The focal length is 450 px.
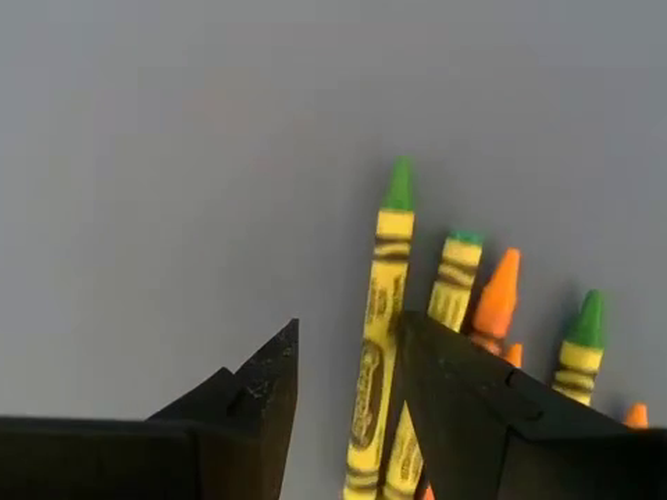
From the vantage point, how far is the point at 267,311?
117mm

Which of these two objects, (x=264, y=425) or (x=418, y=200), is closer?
(x=264, y=425)

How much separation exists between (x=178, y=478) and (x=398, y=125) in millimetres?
94

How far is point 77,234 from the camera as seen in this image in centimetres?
11.5

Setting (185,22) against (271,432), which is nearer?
(271,432)

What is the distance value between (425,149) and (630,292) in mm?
62

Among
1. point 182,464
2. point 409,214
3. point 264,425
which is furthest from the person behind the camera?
point 409,214

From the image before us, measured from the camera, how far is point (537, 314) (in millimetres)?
117

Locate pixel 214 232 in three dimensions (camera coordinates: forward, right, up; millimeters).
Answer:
(115, -31, 5)

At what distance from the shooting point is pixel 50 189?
0.371 ft

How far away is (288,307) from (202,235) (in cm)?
2.9

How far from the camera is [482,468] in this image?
2.58 inches

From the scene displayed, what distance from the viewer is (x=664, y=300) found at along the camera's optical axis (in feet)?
0.38

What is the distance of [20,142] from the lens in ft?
0.36

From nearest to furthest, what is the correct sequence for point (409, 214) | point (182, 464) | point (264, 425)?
point (182, 464), point (264, 425), point (409, 214)

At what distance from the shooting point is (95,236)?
0.12 meters

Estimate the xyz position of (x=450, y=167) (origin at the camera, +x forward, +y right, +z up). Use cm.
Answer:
(11.2, 2.8, 2.0)

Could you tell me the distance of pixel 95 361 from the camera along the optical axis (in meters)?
0.12

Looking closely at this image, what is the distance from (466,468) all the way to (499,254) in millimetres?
59

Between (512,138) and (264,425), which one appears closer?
(264,425)

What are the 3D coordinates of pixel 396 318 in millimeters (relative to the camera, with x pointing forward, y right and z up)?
(110, 15, -17)

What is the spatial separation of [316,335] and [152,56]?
0.269ft

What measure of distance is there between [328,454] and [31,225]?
0.10m
